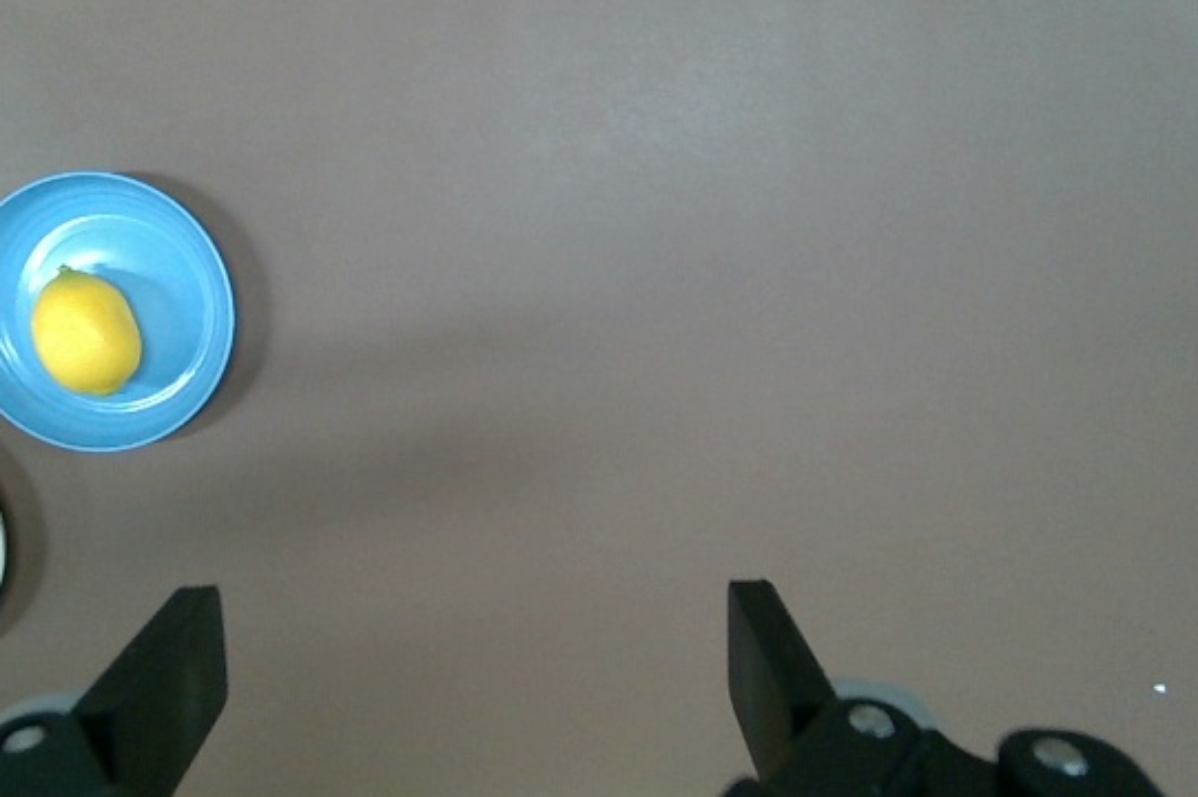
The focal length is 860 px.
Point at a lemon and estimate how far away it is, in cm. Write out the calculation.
Pixel: (83, 324)
Edges: (41, 294), (132, 375)
Size in pixels = √((132 − 41)² + (375 − 294)²) = 122 px
True size ≈ 7.8 cm
Depth = focal length × true size / size in pixels = 860 × 7.8 / 122 = 55.0 cm
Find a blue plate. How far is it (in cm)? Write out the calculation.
Pixel: (109, 224)
Edges: (93, 173), (93, 450)
Size in pixels = 450 − 173 = 277 px
True size ≈ 19.7 cm
Depth = focal length × true size / size in pixels = 860 × 19.7 / 277 = 61.2 cm
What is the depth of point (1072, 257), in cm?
61.7
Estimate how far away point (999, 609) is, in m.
0.641
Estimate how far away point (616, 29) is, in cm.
60.3
